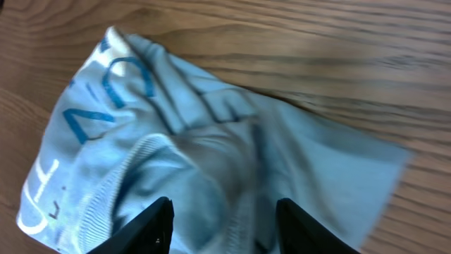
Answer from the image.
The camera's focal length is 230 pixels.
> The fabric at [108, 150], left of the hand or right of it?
left
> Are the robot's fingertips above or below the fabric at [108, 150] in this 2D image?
below
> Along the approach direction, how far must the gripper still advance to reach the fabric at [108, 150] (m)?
0.036
